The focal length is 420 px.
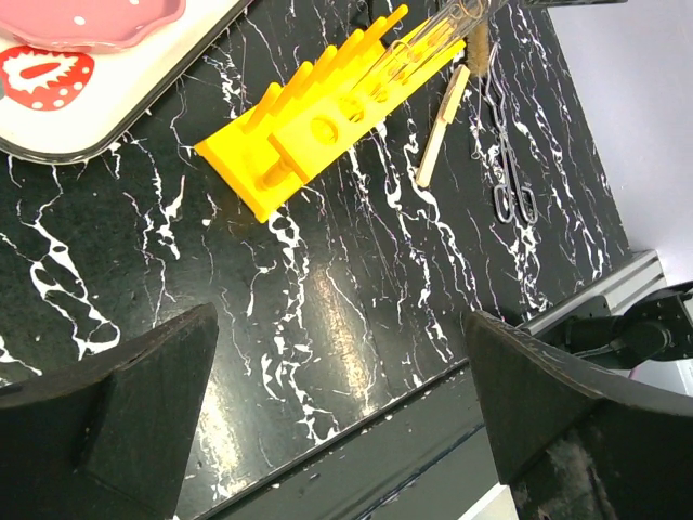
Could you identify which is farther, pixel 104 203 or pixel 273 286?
pixel 273 286

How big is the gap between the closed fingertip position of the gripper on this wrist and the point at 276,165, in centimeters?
18.0

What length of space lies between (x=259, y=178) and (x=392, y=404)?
0.23 m

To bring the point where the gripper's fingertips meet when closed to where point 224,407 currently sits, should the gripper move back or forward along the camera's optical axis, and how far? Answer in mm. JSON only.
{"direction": "forward", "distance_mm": 158}

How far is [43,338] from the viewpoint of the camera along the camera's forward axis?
259mm

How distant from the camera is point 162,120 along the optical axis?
321mm

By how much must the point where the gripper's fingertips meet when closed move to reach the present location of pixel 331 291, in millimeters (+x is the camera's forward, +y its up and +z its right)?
(222, -5, -12)

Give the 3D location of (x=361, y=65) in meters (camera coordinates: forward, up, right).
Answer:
(0.410, 0.194, 0.013)

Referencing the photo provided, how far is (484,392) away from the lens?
130 mm

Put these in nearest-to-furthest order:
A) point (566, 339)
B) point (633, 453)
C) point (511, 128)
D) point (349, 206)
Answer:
point (633, 453), point (349, 206), point (566, 339), point (511, 128)

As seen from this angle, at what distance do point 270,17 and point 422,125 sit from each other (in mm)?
190

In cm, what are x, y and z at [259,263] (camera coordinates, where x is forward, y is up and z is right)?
(34.1, 0.0, -7.1)

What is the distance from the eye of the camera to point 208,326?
5.41 inches

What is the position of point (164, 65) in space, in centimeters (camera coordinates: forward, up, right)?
(31.6, 15.0, -13.9)

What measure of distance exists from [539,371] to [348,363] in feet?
0.93

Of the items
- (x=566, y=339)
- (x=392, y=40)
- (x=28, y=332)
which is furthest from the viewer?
(x=566, y=339)

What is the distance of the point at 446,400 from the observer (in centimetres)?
41.3

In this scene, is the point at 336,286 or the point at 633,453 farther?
the point at 336,286

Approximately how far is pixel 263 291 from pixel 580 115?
59.9 cm

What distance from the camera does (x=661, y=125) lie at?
2.119ft

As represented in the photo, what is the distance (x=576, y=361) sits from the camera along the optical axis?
97 millimetres

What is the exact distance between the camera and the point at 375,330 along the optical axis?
0.39 meters

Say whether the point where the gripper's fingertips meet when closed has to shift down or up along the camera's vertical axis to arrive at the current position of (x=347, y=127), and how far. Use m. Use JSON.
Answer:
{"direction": "up", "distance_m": 0.115}

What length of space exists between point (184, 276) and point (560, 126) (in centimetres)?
57.6

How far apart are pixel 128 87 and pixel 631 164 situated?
0.74 meters

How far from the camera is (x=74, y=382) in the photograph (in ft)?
0.26
